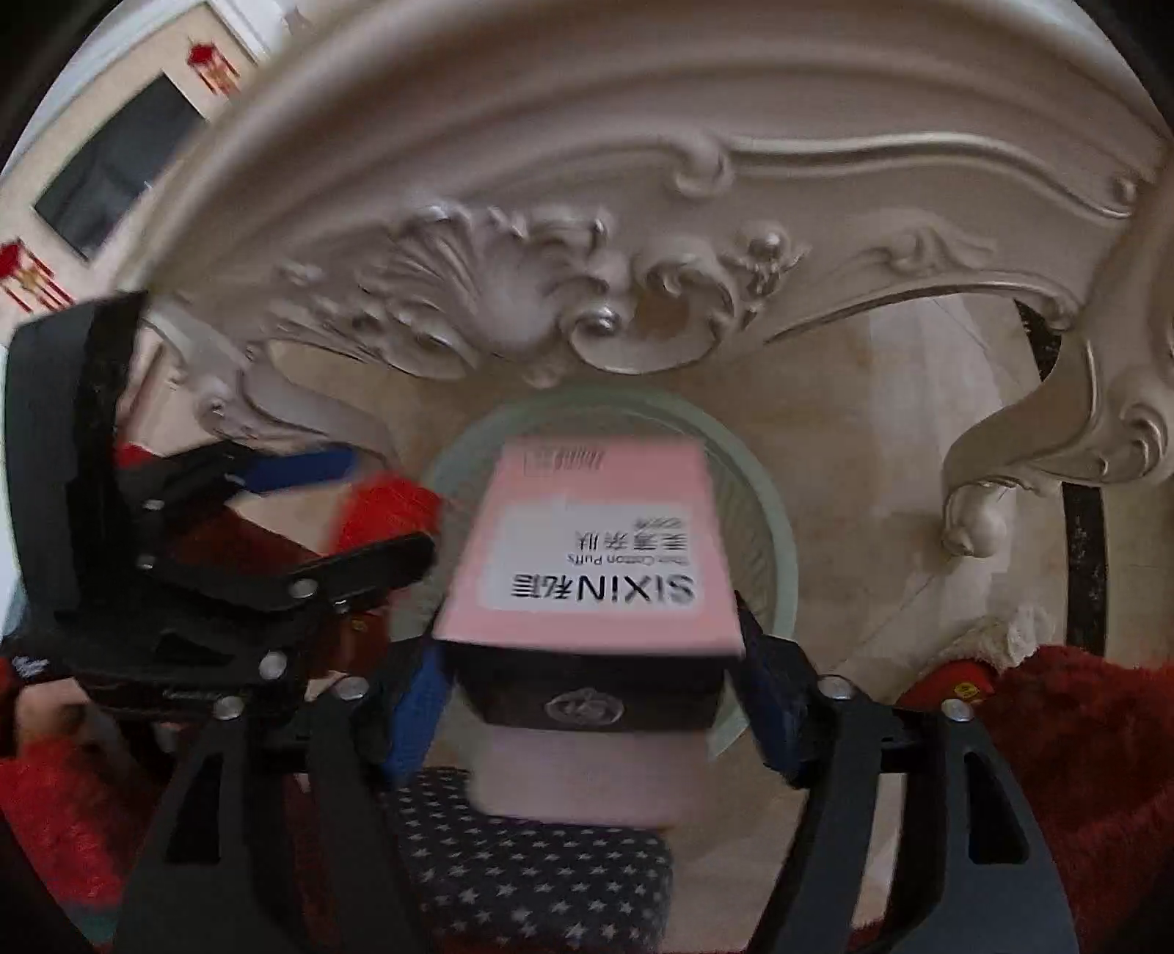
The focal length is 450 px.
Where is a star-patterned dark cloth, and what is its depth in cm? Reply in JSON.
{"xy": [529, 867], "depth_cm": 18.5}
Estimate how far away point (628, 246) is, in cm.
15.2
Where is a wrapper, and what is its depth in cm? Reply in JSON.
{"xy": [389, 505], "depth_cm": 17.6}
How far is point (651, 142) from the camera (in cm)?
10.5
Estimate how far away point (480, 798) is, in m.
0.096
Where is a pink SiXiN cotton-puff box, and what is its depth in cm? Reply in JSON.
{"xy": [593, 542], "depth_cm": 10.4}
